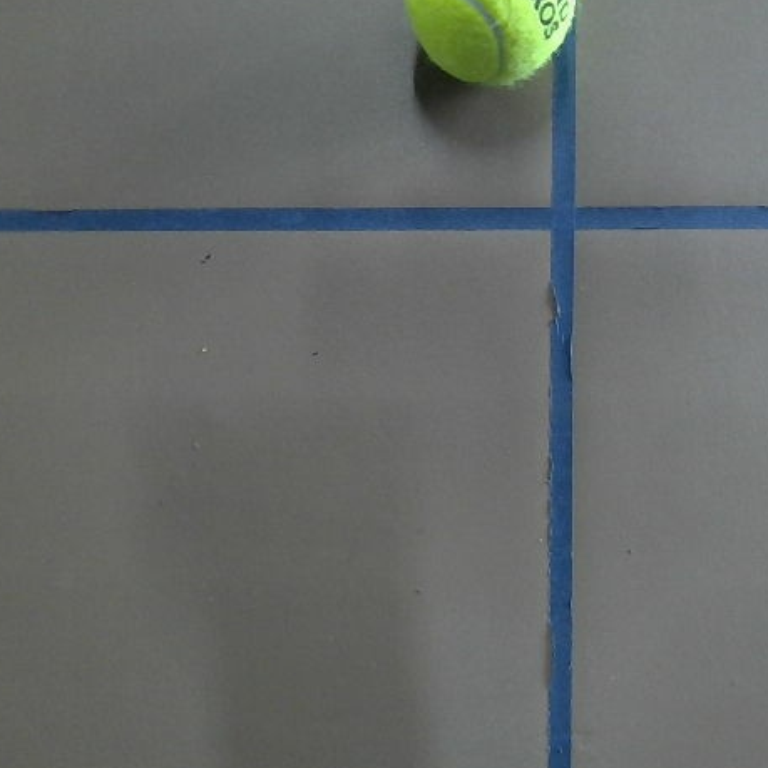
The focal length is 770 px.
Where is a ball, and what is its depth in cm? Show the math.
Pixel: (491, 32)
Edges: (415, 38), (564, 38)
Size in the image = 564 - 415 = 149 px
Real size ≈ 5.9 cm
Distance = focal length × real size / size in the image = 770 × 5.9 / 149 = 30.5 cm
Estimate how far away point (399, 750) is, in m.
0.34
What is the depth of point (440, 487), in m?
0.34
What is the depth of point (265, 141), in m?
0.35
